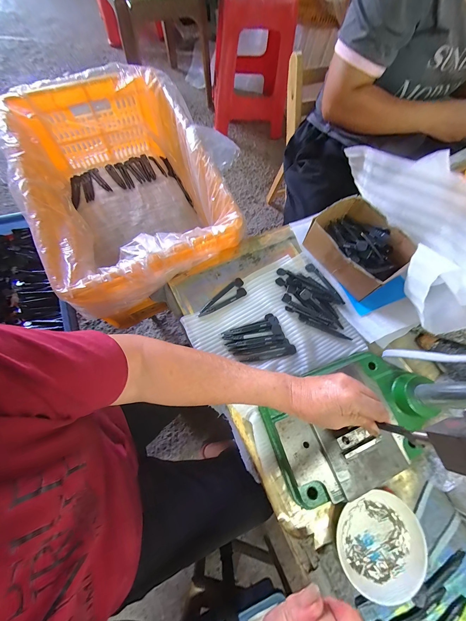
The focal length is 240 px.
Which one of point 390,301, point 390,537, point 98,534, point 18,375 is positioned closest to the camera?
point 18,375

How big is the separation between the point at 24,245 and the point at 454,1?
0.996 metres

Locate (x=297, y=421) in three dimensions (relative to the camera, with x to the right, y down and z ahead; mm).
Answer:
(92, 159, 349)

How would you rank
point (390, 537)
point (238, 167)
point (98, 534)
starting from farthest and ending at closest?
point (238, 167) → point (390, 537) → point (98, 534)

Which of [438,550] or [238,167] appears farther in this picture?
[238,167]

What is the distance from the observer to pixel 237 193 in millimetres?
1172

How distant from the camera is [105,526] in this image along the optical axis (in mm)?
250

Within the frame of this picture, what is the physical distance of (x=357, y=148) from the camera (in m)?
0.451

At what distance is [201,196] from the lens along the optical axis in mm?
540

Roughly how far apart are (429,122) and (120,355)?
0.729 m

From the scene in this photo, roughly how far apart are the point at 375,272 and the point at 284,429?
0.987 feet

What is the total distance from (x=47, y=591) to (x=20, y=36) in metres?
1.694

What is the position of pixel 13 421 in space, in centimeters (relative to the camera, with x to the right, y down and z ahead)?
(-15.2, 7.7, 17.0)

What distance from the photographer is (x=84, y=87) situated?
20.16 inches

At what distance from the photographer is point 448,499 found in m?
0.365

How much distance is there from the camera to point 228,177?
1186 millimetres

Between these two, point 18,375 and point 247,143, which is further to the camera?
point 247,143

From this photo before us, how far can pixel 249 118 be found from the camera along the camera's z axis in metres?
1.201

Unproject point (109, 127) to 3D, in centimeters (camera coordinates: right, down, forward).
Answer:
(-30.0, -44.4, 59.3)

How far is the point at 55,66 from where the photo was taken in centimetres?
120.3

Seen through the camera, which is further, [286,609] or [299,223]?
[299,223]

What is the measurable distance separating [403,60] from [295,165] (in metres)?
0.290

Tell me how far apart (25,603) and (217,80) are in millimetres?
1457
